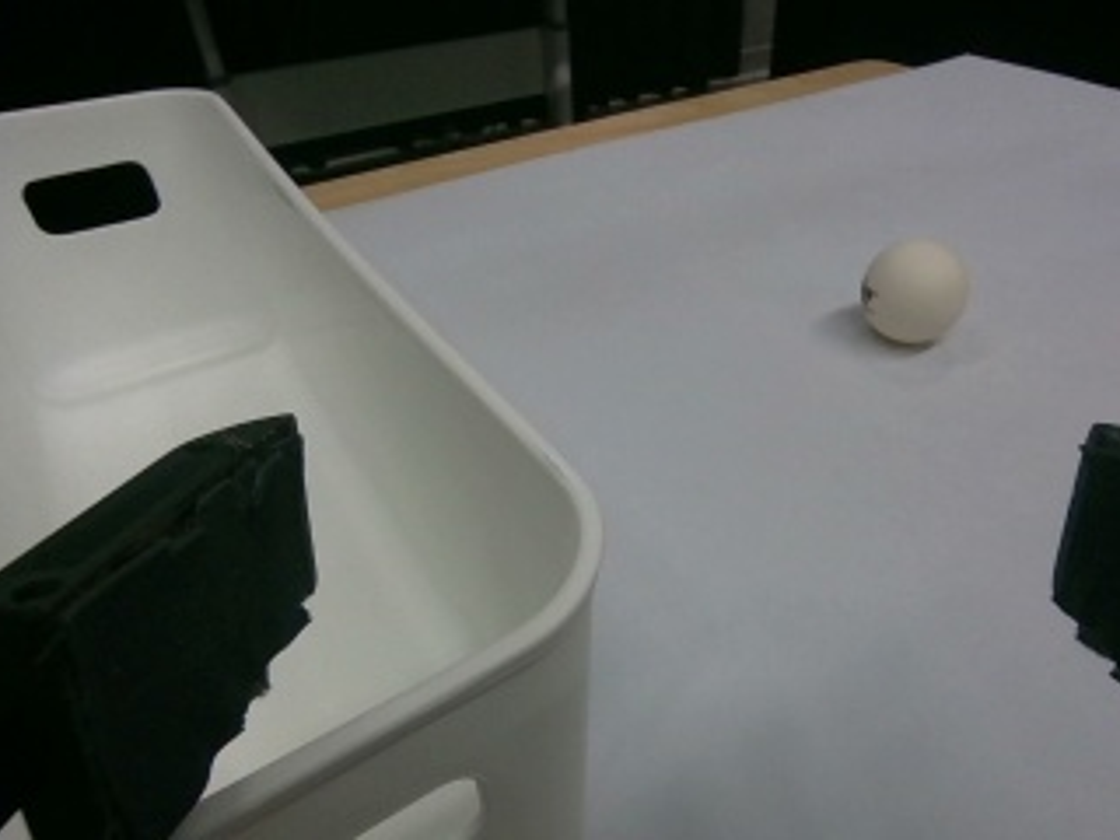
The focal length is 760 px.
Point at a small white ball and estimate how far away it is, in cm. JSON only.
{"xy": [915, 288], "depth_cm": 28.6}
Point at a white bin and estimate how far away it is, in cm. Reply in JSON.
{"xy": [75, 348], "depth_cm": 28.7}
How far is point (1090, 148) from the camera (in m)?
0.479
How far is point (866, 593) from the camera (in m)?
0.213
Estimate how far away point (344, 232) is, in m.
0.397
